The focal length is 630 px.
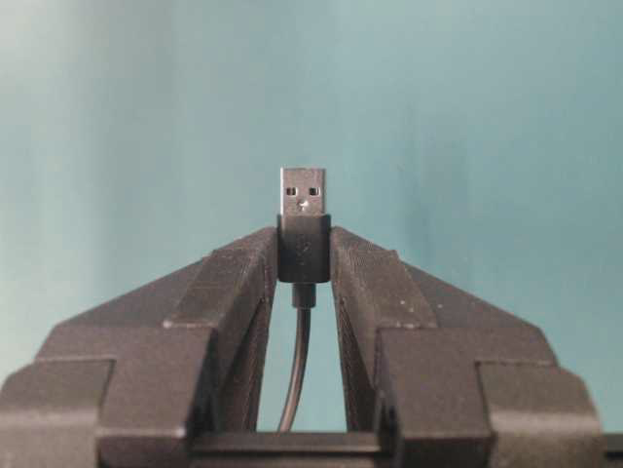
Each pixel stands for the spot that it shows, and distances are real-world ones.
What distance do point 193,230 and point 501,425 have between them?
0.168 m

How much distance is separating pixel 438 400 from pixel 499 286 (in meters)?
0.160

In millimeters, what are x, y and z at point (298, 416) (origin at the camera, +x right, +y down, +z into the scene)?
(-3, 63, 229)

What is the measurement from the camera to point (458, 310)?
9.2 cm

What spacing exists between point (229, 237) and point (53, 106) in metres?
0.075

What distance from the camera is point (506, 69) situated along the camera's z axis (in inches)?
8.41

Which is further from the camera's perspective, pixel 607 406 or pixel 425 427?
pixel 607 406

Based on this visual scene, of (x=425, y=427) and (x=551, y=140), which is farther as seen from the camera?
(x=551, y=140)

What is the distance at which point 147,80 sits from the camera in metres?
0.217

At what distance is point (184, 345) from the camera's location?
0.078 meters

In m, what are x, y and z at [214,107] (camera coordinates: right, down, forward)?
(-0.032, -0.046, 0.217)

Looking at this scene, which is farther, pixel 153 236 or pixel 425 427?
pixel 153 236

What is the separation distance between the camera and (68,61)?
0.710 feet

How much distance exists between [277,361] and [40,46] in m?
0.136

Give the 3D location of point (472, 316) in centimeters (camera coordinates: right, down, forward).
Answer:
(2.3, 1.0, 8.9)

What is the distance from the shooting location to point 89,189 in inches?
8.70

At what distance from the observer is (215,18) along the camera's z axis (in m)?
0.214

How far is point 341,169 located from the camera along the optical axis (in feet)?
0.717

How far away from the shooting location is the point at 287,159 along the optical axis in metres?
0.218

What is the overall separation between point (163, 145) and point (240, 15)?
52 mm

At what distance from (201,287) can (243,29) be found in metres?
0.138
